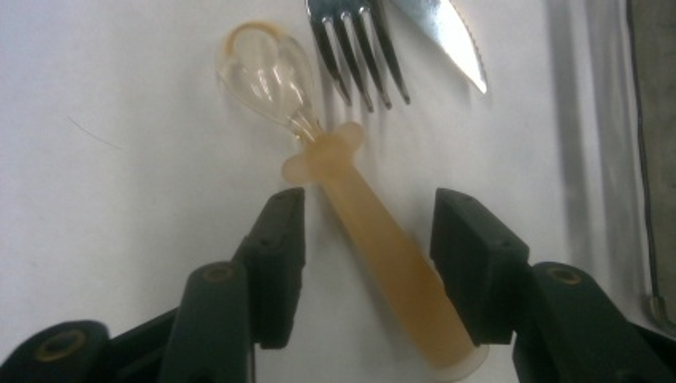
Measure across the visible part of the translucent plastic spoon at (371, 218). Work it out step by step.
Physical size ≈ 12.9 cm
Opposite edges: (231, 31), (479, 362)
Size in the image = √((479 - 231)² + (362 - 31)²) = 414 px
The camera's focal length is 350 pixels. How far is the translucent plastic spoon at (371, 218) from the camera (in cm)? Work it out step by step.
Depth = focal length × physical size / size in the image = 350 × 12.9 / 414 = 10.9 cm
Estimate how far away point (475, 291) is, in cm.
7.3
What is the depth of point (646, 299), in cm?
11.2
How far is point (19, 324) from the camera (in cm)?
12.0
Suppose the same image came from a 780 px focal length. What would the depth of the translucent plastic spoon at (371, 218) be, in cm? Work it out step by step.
Depth = focal length × physical size / size in the image = 780 × 12.9 / 414 = 24.3 cm
